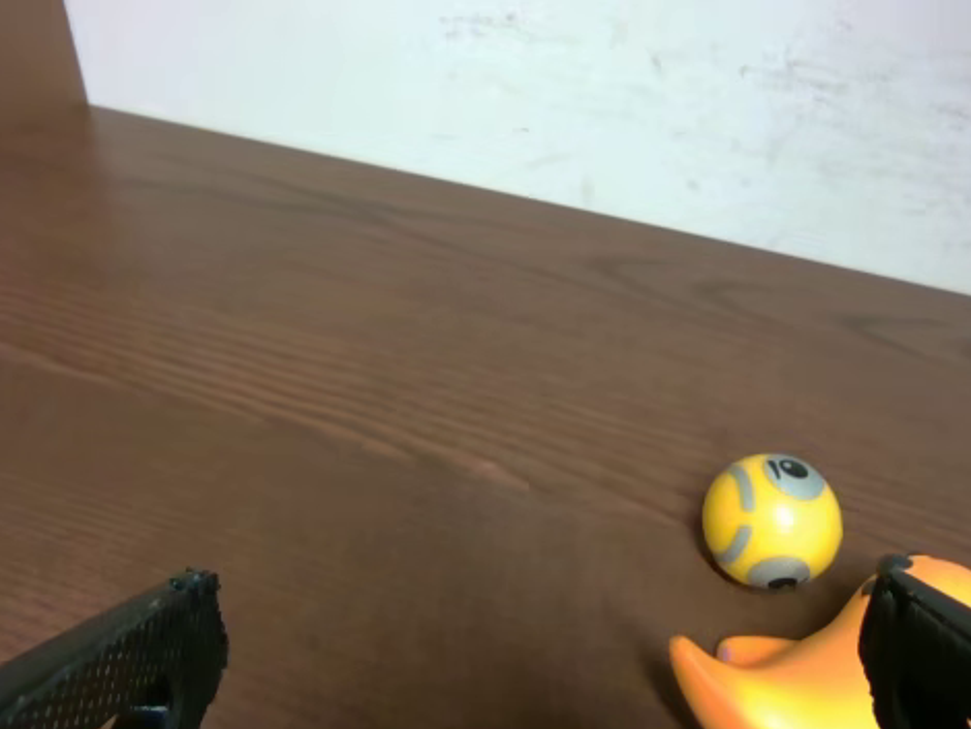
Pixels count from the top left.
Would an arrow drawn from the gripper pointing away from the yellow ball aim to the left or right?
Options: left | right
left
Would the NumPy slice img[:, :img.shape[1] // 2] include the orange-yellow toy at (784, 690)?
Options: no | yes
no
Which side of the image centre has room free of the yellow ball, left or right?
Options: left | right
left
